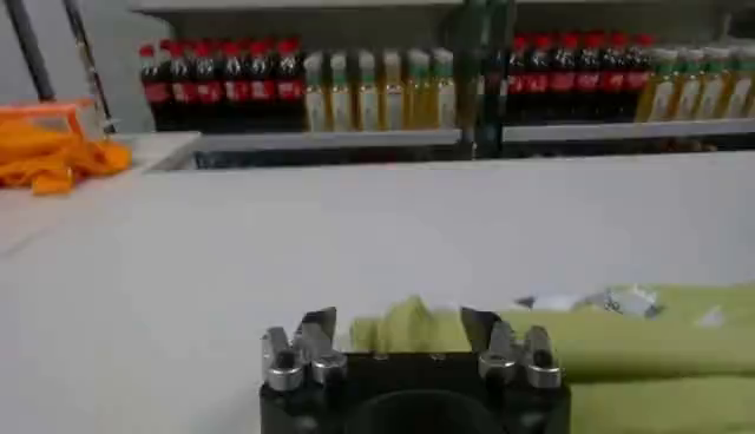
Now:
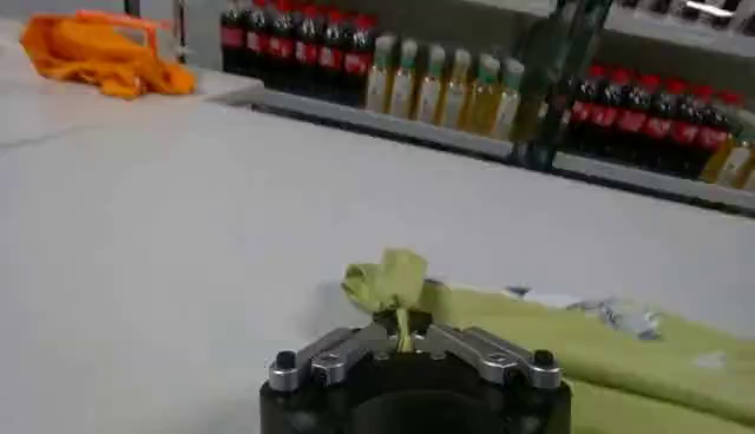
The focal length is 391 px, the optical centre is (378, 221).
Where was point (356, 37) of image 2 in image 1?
[284, 63]
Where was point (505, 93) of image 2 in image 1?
[441, 83]
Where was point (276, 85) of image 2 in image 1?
[215, 129]
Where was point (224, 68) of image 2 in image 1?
[157, 126]
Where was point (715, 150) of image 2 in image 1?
[643, 90]
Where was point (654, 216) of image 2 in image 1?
[607, 176]
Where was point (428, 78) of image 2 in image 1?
[364, 87]
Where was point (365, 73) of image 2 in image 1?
[301, 97]
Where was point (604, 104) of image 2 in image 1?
[535, 71]
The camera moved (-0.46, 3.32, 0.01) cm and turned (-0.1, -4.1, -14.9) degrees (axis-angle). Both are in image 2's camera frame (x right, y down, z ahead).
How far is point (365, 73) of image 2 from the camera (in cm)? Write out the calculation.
In image 1: (301, 97)
Lens distortion: small
Corrected for the turn = (301, 97) rotated by (0.1, 4.1, 14.9) degrees = (363, 85)
Shift in y = 85 − 73 = 12 px
Pixels from centre = 85 − 221 = -136 px
Depth = (focal length × move down − pixels from centre × move ahead) ÷ shift = (391 × 3.32 − (-136) × 0.01) ÷ 12 = (1298.12 − (-1.36)) ÷ 12 = 1299.48 ÷ 12 = 108.3 cm
